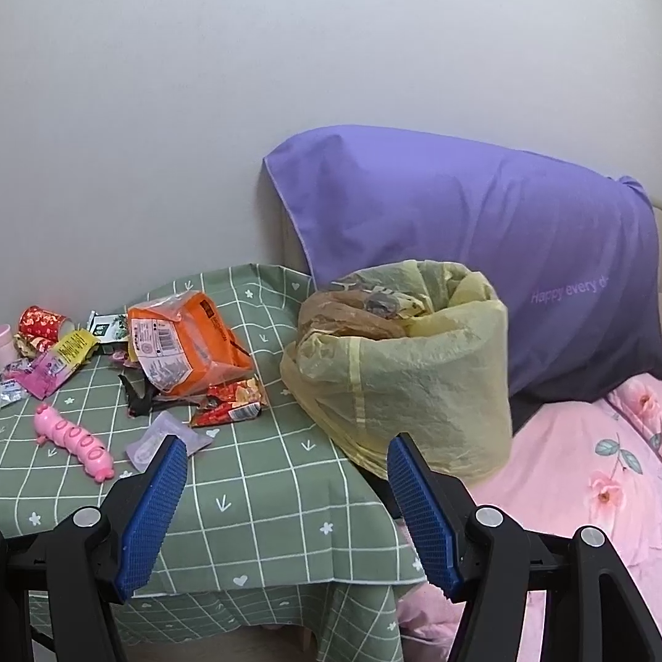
1. When you look at this photo, can you tell me which of the two, the yellow trash bag near (404, 364) or the orange snack bag near (188, 342), is positioned farther away from the camera that took it?
the orange snack bag
2. Quick check: how far is the purple pillow near (472, 240) from the orange snack bag near (188, 342)? A rough figure will do.
44 centimetres
3. Ignore everything else; how wide is the orange snack bag near (188, 342)? A rough figure will do.
12 centimetres
4. What depth does the camera see the purple pillow near (472, 240) at? A rough figure will do.
52 centimetres
